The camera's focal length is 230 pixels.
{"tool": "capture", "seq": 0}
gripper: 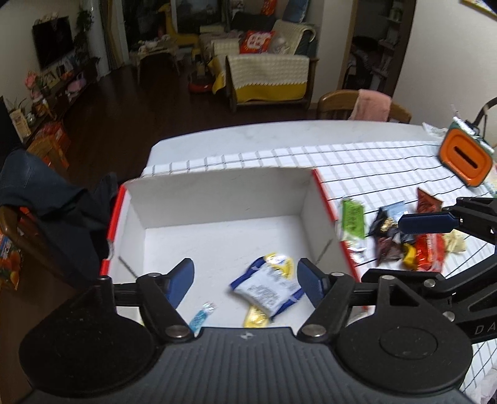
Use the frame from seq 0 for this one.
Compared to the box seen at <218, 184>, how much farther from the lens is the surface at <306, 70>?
1410 mm
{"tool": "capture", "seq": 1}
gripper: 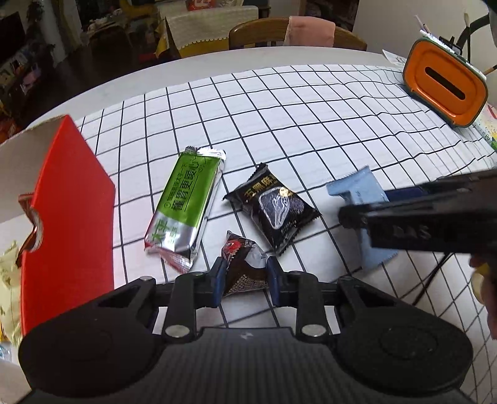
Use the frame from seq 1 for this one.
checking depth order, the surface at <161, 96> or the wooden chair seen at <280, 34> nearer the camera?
the surface at <161, 96>
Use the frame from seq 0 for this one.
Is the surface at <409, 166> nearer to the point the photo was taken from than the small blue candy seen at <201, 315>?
no
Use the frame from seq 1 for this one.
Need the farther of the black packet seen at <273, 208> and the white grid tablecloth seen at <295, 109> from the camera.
the white grid tablecloth
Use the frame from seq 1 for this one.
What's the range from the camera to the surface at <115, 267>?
187 mm
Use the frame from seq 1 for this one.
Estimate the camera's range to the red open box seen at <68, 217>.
131 mm
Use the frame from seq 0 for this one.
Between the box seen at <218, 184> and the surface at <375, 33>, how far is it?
3872 mm
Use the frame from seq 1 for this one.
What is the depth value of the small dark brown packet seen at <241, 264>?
137 mm
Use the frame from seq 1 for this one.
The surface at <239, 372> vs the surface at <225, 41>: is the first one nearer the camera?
yes
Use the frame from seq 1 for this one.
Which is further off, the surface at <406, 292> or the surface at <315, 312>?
the surface at <406, 292>
